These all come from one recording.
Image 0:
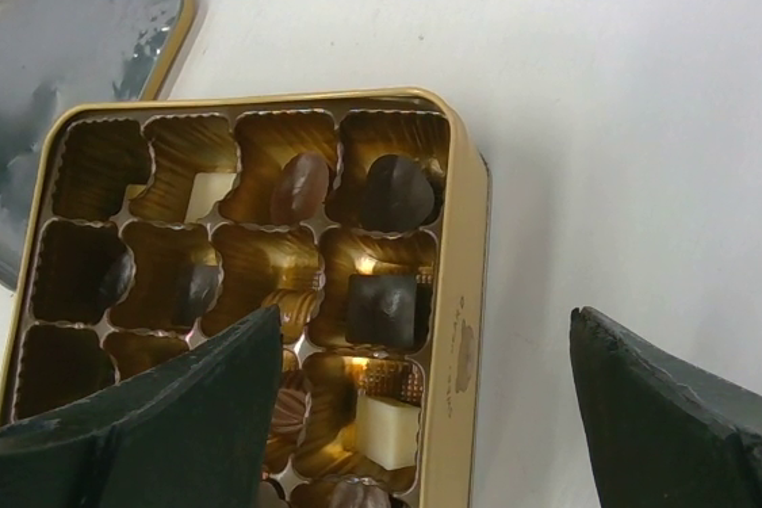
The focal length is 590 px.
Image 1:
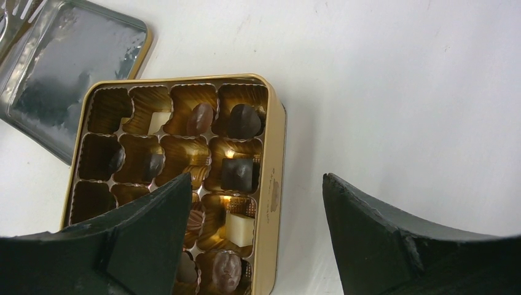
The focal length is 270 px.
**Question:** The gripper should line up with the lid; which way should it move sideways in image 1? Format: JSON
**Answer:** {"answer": "left"}

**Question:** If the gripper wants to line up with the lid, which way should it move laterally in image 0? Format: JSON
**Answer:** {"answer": "left"}

